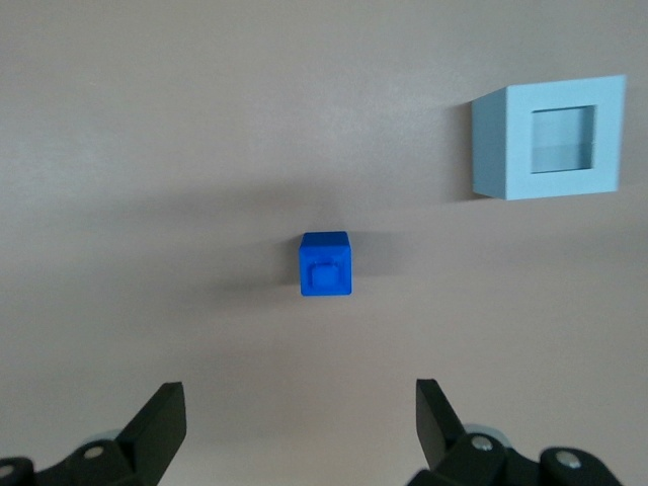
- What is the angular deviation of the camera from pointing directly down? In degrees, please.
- 12°
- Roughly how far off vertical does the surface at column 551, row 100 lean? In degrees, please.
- 88°
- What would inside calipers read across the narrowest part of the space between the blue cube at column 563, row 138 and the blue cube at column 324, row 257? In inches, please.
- 5.1 inches
